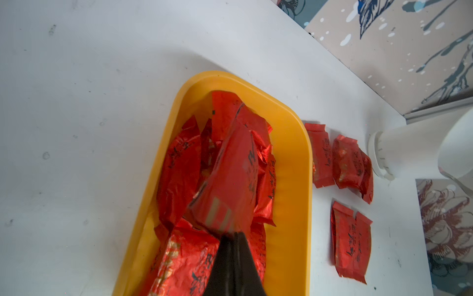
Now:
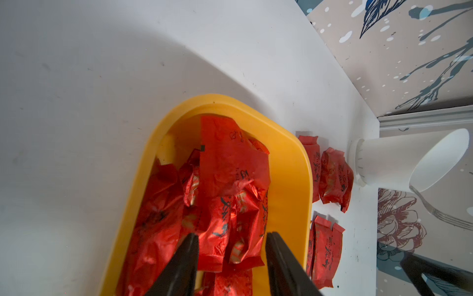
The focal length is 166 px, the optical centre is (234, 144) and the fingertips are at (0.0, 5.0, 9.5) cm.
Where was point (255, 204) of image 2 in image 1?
[261, 167]
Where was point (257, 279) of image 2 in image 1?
[270, 241]
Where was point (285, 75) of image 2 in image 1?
[286, 74]
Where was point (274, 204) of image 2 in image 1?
[281, 174]
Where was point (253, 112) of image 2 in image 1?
[249, 85]
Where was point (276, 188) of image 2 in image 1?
[282, 160]
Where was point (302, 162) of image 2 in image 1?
[300, 132]
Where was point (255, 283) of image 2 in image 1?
[269, 243]
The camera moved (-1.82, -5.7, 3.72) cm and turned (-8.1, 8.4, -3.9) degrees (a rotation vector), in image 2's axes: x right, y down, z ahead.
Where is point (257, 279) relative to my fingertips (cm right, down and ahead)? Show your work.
Match in image 1: (270, 241)
Lens distortion: small
Corrected for the turn = (270, 241) rotated by (8.1, -8.4, 3.9) degrees = (238, 212)
Disparity in y = 212 - 279 = -67 px
Pixels from centre = 212 - 144 = 68 px
Depth = (focal length * move down - pixels from centre * move ahead) / disparity = (166 * (-5.7) - 68 * 3.72) / (-67) = (-946.2 - 252.96) / (-67) = -1199.16 / (-67) = 17.9 cm
Right of the camera: about 2.5 cm
Down from the camera: about 13.6 cm
From the fingertips = (right, down, depth) - fingertips = (2.5, 13.6, 17.9) - (0.0, 5.0, 9.5) = (2.5, 8.6, 8.4) cm
Would the fingertips close on that exact spot? no
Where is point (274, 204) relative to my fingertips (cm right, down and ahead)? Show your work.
Match in image 1: (281, 174)
Lens distortion: small
Corrected for the turn = (281, 174) rotated by (8.1, -8.4, 3.9) degrees = (254, 152)
Disparity in y = 152 - 204 = -52 px
Pixels from centre = 152 - 144 = 8 px
Depth = (focal length * move down - pixels from centre * move ahead) / disparity = (166 * (-5.7) - 8 * 3.72) / (-52) = (-946.2 - 29.76) / (-52) = -975.96 / (-52) = 18.8 cm
Right of the camera: about 4.5 cm
Down from the camera: about 6.3 cm
From the fingertips = (right, down, depth) - fingertips = (4.5, 6.3, 18.8) - (0.0, 5.0, 9.5) = (4.5, 1.3, 9.3) cm
Would the fingertips close on that exact spot? no
